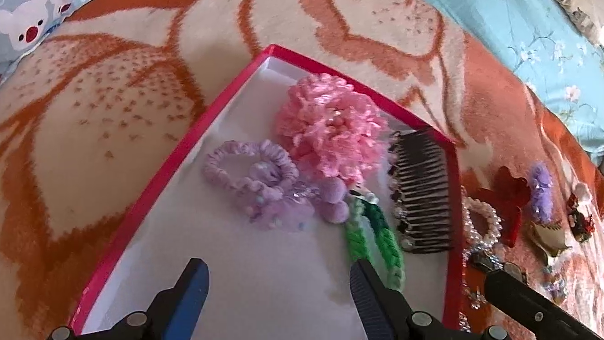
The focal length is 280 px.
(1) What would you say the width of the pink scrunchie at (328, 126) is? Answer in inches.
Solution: ~3.4 in
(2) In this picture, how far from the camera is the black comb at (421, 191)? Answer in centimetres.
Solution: ~20.4 cm
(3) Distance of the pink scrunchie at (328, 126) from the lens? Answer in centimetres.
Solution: ~19.5 cm
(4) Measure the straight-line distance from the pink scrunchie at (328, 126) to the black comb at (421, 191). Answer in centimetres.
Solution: ~9.2 cm
